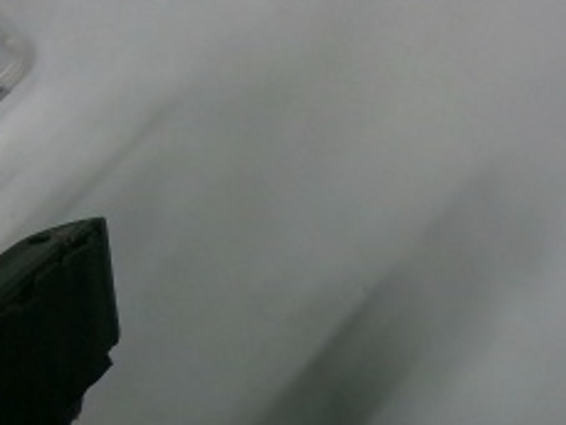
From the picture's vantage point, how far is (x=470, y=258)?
0.160 metres

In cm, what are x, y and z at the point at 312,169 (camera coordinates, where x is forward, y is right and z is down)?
(16.5, 0.9, -1.3)

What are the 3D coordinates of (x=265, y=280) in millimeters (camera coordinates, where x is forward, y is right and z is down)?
(160, -5, 20)

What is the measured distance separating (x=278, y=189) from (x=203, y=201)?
0.023m

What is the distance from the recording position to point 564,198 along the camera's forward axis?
163 mm

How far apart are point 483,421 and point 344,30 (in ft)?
0.420

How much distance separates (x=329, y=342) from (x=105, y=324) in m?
0.083

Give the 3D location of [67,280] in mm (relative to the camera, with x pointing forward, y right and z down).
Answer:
(79, -30, 10)

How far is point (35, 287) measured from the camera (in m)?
0.073

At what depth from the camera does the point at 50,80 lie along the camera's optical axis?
6.75 inches

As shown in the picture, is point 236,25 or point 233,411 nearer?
point 233,411

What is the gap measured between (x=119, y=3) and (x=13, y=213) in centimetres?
7.3

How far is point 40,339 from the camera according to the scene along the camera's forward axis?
0.073m

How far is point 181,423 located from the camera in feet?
0.503

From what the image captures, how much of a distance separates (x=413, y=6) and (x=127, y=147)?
10.2 centimetres

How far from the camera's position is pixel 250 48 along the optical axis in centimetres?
17.2

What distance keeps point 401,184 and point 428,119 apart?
0.075 feet

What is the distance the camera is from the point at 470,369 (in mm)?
154

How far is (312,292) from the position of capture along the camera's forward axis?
0.522 feet

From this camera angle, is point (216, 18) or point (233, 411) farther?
point (216, 18)
